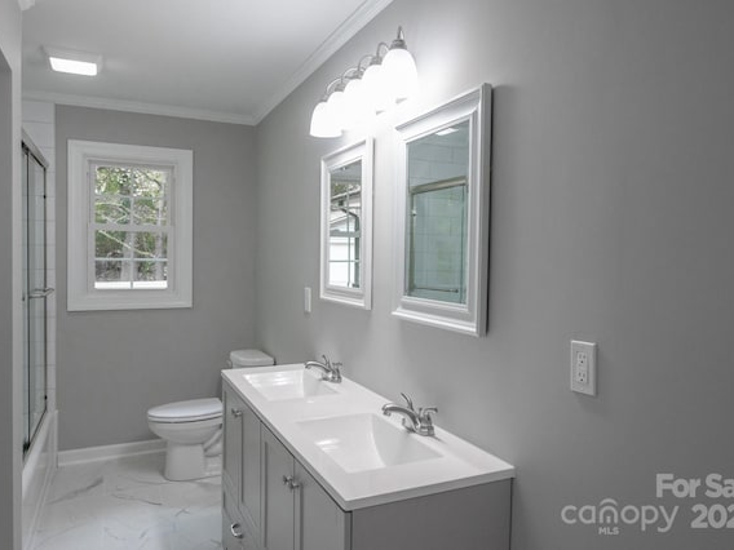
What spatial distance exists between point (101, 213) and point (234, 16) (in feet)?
6.53

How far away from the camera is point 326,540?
53.6 inches

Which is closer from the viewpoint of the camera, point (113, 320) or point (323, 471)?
point (323, 471)

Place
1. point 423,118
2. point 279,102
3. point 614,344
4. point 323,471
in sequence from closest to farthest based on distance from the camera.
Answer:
point 614,344 → point 323,471 → point 423,118 → point 279,102

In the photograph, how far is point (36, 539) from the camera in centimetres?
271

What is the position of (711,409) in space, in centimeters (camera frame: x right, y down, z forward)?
(62, 24, 97)

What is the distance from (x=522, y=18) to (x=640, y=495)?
1184 mm

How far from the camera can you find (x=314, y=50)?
9.09 ft

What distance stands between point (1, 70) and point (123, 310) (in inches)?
87.6

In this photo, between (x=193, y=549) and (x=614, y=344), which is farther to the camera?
(x=193, y=549)

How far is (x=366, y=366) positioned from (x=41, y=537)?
1881 millimetres

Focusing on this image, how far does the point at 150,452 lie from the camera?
154 inches

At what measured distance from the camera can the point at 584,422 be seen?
1241mm

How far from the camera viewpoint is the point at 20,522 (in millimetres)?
2077

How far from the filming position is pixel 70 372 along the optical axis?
3.72m

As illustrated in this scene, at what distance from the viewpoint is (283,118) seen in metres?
3.44

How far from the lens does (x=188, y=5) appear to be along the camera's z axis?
232cm

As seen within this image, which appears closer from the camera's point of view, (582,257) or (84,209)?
(582,257)

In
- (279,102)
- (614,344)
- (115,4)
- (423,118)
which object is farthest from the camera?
(279,102)

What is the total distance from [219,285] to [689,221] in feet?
11.5

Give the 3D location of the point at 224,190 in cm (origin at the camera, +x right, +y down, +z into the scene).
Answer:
(-105, -62, 406)

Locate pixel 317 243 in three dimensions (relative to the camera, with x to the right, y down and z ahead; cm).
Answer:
(-26, -16, 286)

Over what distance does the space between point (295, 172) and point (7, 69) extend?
62.1 inches
